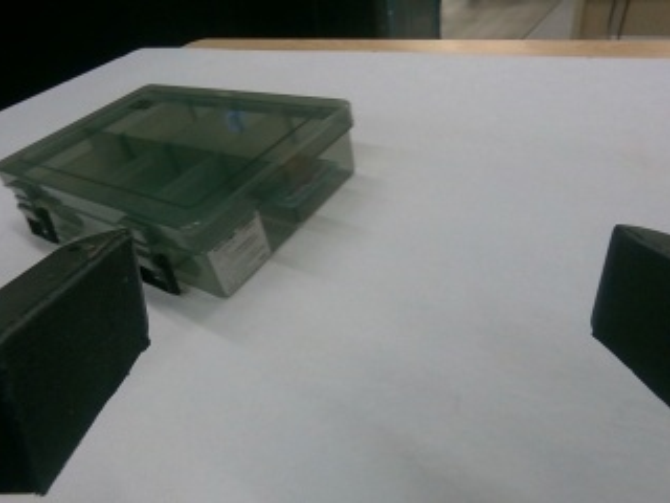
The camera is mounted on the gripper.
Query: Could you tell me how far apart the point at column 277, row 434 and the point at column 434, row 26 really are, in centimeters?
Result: 224.0 cm
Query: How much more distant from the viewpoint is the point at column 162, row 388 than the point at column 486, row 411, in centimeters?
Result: 3.4 cm
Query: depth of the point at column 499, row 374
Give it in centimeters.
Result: 16.7 cm
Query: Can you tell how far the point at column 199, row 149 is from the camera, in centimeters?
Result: 26.5 cm
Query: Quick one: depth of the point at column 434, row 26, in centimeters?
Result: 206.2 cm
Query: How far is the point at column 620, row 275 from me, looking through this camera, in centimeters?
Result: 7.8 cm
